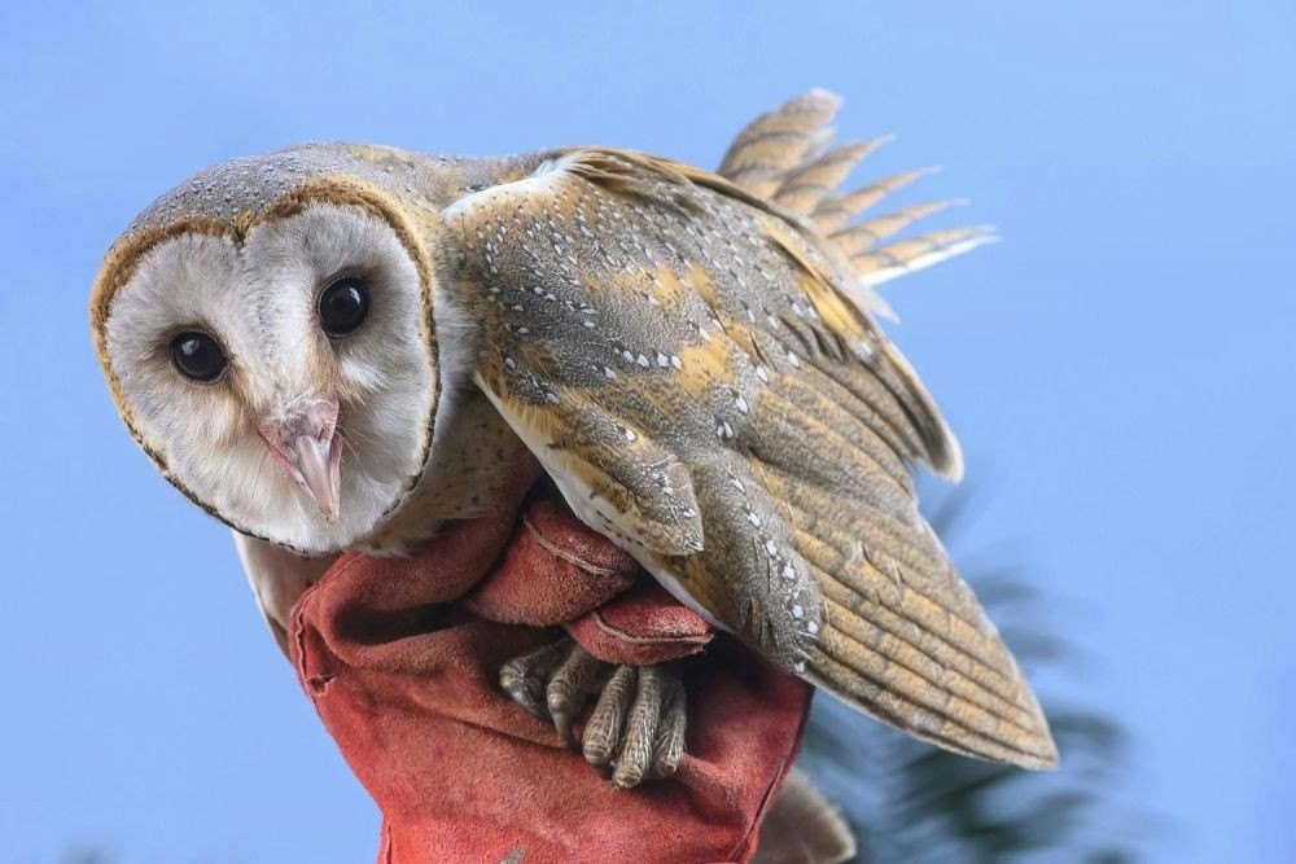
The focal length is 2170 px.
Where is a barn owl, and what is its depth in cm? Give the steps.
Location: (585, 376)
Endpoints: (112, 253), (1038, 706)
Size in the image = √((1038 − 112)² + (706 − 253)²) = 1031 px
Real size ≈ 26.0 cm
Depth = focal length × real size ÷ size in the image = 2170 × 26.0 ÷ 1031 = 54.7 cm
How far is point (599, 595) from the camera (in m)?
0.554
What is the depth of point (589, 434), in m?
0.532
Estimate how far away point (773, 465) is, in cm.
57.3
